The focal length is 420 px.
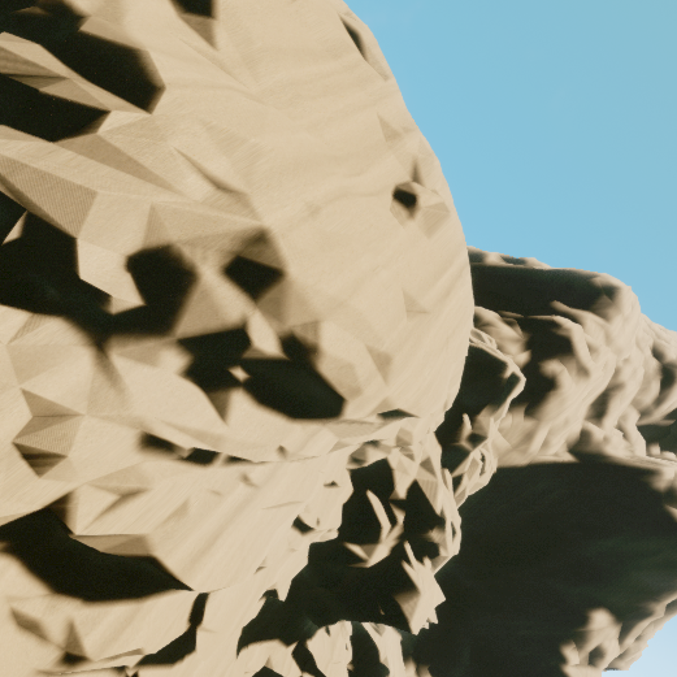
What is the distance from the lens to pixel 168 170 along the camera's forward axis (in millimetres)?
5076

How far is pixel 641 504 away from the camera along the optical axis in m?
25.7

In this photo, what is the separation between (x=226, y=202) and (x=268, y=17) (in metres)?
4.28

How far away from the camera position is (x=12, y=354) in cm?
502

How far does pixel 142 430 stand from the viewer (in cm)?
578

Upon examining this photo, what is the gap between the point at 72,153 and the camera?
459 centimetres

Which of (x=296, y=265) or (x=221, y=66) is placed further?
(x=221, y=66)

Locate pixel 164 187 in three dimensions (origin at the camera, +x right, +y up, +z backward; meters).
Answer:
(-2.25, 1.95, -5.15)

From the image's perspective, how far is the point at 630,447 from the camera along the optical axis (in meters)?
27.7

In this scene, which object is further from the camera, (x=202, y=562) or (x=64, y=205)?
(x=202, y=562)

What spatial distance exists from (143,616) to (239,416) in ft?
13.1

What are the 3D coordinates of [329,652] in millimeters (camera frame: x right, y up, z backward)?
(-425, -13017, -18326)

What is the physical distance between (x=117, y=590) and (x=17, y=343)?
446 centimetres

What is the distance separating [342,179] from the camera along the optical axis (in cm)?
752

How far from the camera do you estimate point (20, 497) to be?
5.14m

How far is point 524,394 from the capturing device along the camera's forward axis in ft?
73.4

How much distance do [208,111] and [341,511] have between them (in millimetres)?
11637

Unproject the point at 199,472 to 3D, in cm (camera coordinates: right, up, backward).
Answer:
(-216, -204, -651)

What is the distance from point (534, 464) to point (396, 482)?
14.8m

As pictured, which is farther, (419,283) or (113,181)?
(419,283)

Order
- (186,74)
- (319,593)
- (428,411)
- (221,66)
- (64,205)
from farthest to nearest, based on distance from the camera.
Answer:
(319,593), (428,411), (221,66), (186,74), (64,205)

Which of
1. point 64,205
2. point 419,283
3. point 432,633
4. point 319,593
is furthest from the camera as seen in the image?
point 432,633

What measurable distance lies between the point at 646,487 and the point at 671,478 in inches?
63.6
